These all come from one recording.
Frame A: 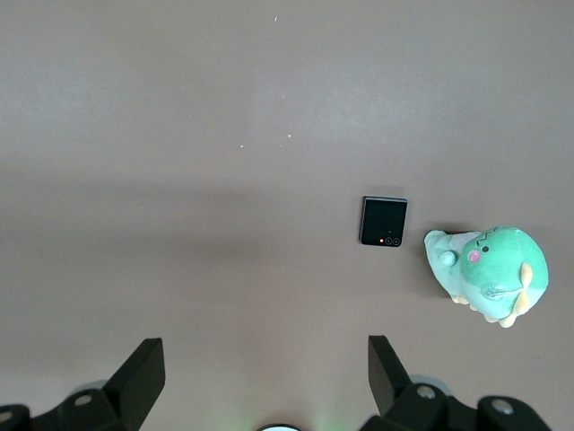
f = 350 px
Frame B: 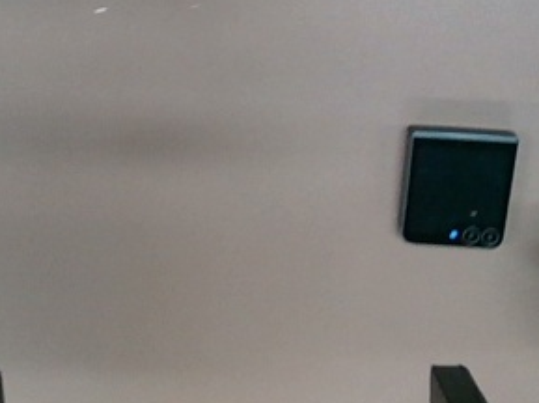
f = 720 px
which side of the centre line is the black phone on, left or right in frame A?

Right

